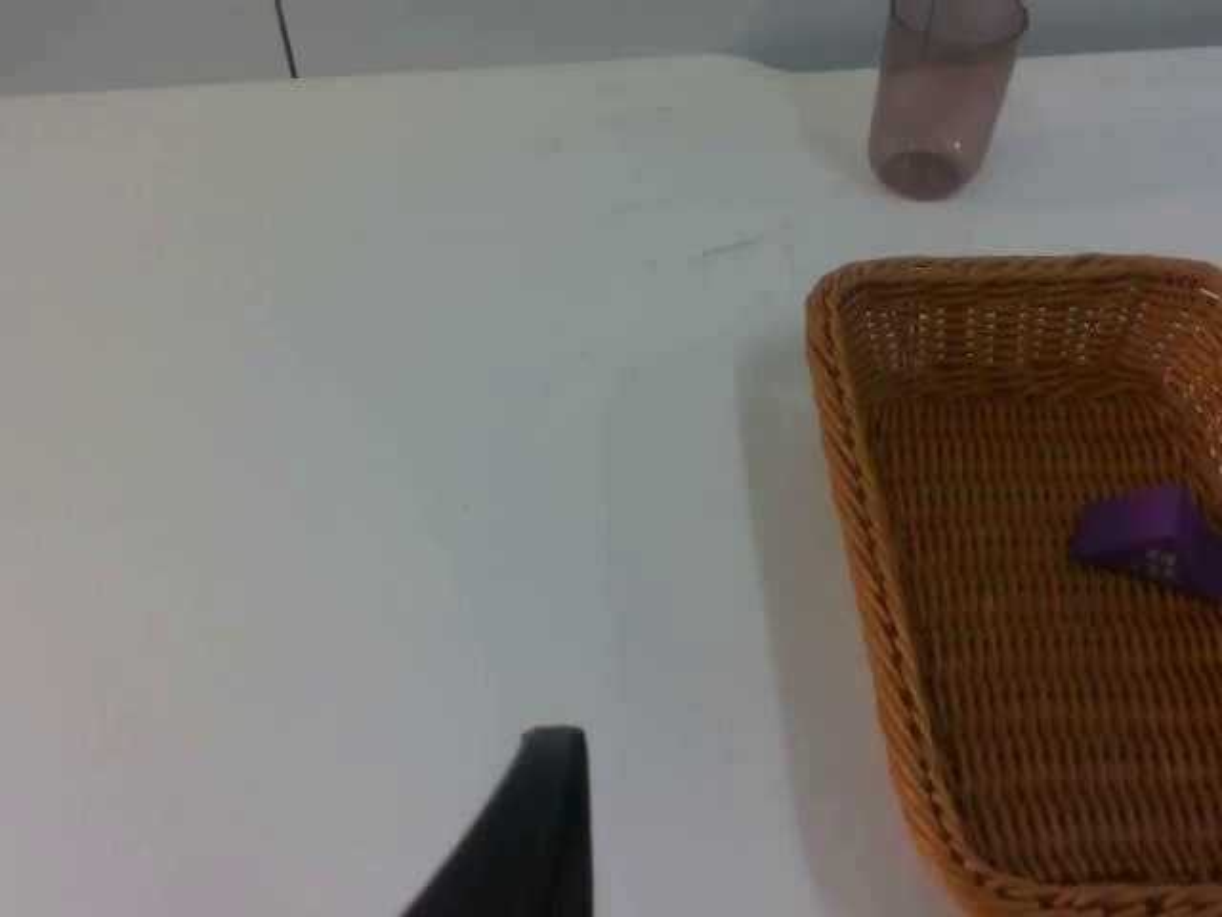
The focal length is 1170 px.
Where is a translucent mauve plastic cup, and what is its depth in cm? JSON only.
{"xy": [951, 48], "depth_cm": 59.6}
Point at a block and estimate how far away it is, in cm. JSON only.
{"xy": [1152, 535], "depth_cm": 47.0}
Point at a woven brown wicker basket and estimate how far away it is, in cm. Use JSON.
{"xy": [999, 392], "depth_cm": 55.8}
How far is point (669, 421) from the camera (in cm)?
55.6
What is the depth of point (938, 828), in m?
0.360
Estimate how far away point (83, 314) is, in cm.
60.5
